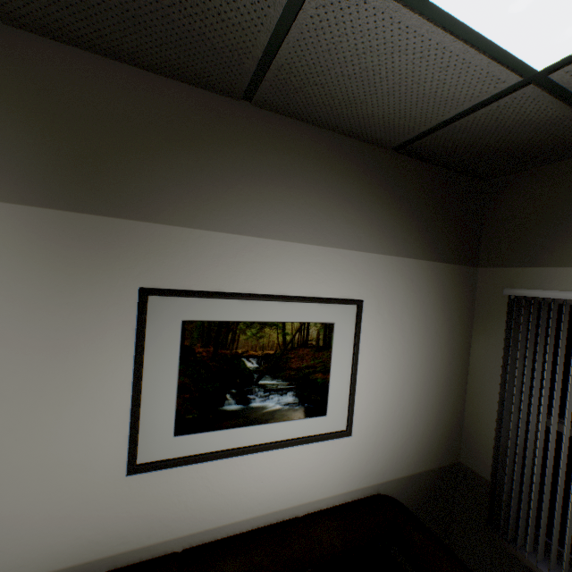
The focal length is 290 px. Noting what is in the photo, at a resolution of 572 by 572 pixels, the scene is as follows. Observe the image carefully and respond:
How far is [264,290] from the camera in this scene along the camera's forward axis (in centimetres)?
161

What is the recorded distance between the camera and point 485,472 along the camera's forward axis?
217 centimetres

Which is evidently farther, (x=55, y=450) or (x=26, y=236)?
(x=55, y=450)

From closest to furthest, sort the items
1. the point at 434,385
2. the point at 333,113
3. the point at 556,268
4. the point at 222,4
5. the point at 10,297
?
the point at 222,4 → the point at 10,297 → the point at 333,113 → the point at 556,268 → the point at 434,385

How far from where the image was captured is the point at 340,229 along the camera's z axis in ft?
5.84

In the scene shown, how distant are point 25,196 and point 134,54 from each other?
0.75 metres

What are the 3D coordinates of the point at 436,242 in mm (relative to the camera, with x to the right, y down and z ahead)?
(1116, -321, 2119)

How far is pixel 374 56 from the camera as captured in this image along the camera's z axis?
113 centimetres

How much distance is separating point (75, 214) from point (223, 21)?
96cm

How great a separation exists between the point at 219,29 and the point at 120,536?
7.40 ft

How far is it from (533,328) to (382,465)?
4.55 ft

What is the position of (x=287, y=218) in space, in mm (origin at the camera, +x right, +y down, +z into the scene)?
(8, -386, 1636)

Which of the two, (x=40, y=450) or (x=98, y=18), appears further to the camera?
(x=40, y=450)

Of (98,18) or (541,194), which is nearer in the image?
(98,18)

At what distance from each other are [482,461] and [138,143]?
3.10 meters

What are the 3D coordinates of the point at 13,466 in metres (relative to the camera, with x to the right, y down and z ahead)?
(-1.15, 0.76, 1.20)

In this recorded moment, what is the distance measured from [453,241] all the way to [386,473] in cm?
178

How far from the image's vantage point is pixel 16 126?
1148 millimetres

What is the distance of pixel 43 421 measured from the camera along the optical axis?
48.7 inches

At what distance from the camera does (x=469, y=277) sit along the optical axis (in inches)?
90.0

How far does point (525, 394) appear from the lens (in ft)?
6.29

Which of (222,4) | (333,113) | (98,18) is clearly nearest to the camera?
(222,4)

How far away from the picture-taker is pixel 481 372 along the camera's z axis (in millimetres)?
2248
